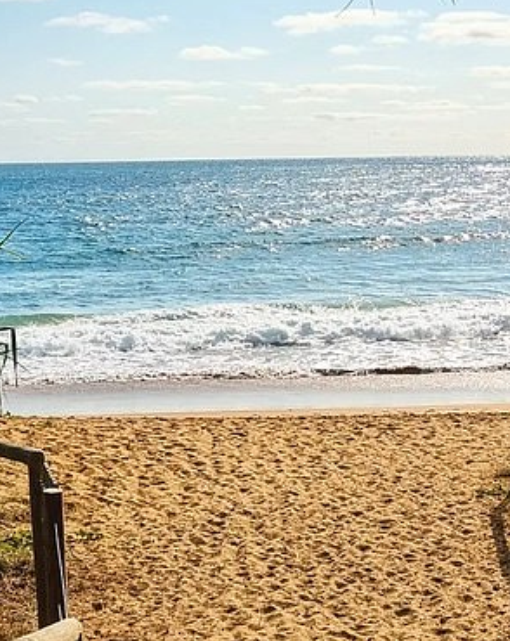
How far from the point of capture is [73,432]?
1075 centimetres

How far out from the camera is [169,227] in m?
47.6

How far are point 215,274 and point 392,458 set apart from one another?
76.7 feet

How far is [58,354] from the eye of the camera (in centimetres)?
1933

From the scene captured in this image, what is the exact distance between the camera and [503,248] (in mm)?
39161

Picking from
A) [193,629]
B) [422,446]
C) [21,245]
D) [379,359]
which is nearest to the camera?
[193,629]

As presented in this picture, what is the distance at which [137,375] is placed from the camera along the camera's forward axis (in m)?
16.8

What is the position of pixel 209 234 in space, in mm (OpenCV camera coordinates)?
(-1767, -3299, 45175)

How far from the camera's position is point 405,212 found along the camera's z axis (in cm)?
5631

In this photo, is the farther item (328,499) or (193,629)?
(328,499)

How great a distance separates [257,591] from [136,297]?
71.9 ft

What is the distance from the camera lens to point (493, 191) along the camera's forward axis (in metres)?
70.4

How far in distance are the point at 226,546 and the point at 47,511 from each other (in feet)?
10.4

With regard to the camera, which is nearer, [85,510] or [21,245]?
[85,510]

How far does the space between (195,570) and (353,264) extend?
94.1 ft

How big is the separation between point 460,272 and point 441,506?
80.3ft

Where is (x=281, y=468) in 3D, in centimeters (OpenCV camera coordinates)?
(22, 122, 945)

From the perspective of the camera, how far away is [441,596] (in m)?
6.40

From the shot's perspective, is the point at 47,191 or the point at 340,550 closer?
the point at 340,550

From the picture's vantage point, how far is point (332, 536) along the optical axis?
7598 mm

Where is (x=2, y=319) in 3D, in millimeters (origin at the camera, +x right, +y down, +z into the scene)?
(-5112, -4, 23702)

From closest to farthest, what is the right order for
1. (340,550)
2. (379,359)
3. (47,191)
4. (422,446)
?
(340,550), (422,446), (379,359), (47,191)

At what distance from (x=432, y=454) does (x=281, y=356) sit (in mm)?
8788
